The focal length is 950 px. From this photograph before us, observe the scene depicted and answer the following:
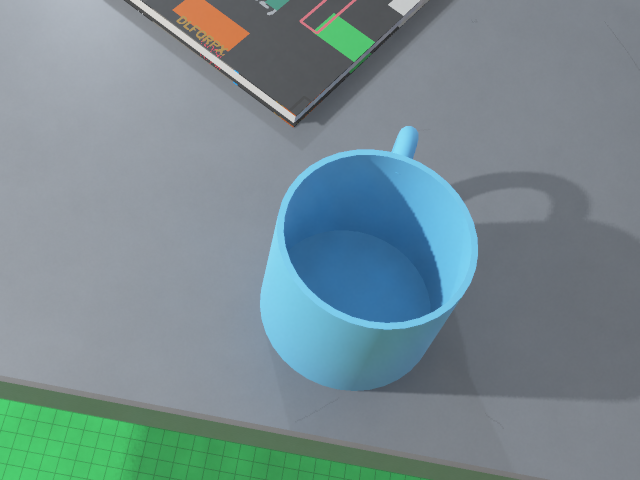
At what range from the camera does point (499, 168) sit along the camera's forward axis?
53.8cm

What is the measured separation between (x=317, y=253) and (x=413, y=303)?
0.055 m

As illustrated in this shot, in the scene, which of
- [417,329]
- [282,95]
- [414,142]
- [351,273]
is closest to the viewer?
[417,329]

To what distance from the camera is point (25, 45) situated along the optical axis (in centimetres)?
52.9

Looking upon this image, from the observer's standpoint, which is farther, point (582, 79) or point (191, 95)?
point (582, 79)

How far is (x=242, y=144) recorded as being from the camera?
51.9 centimetres

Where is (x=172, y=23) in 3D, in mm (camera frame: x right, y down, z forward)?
(-84, -123, 537)

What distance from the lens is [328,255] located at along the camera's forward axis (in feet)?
1.605

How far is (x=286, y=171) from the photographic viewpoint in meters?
0.515

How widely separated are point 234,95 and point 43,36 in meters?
0.112

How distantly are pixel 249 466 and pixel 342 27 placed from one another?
37.22 inches

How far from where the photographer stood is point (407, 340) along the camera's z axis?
412mm

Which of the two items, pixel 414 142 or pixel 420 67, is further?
pixel 420 67

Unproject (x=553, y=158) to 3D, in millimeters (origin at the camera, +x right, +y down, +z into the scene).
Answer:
(135, -47, 547)

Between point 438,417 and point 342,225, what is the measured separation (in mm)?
109

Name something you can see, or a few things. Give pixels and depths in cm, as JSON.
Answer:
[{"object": "mug", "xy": [365, 266], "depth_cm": 49.0}]

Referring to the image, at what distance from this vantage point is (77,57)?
0.530 m

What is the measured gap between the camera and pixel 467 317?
489 mm
